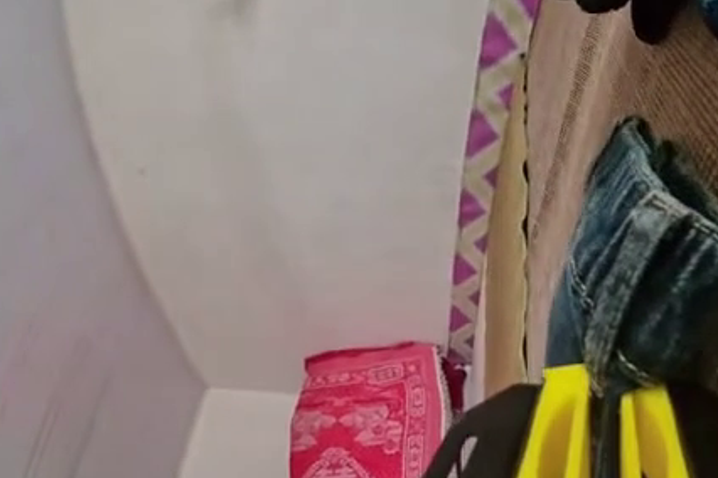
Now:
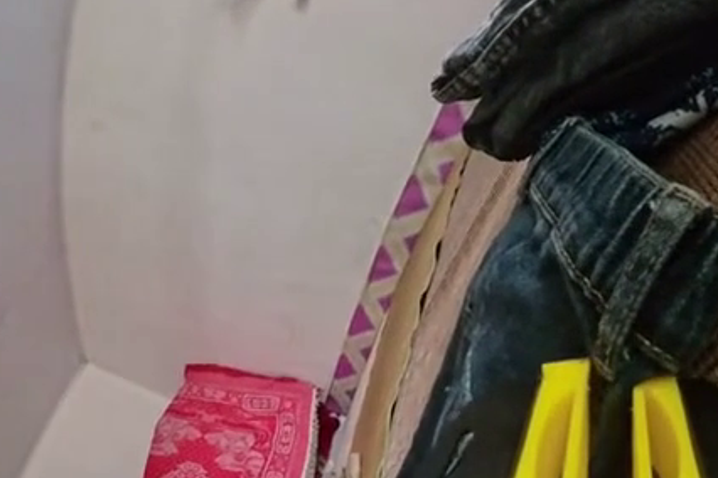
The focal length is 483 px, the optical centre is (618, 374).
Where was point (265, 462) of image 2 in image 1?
[403, 428]
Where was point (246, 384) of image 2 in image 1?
[367, 360]
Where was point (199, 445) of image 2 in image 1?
[336, 429]
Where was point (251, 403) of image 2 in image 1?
[377, 376]
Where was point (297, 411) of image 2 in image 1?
[422, 372]
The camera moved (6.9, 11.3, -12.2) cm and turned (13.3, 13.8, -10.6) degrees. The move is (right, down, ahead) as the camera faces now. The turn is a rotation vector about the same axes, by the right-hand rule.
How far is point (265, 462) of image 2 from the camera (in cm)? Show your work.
Match in image 1: (403, 428)
Lens distortion: too large to triangulate
Depth: about 294.2 cm
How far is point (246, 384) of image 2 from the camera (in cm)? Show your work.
Match in image 1: (367, 360)
Lens distortion: too large to triangulate
Depth: about 314.2 cm
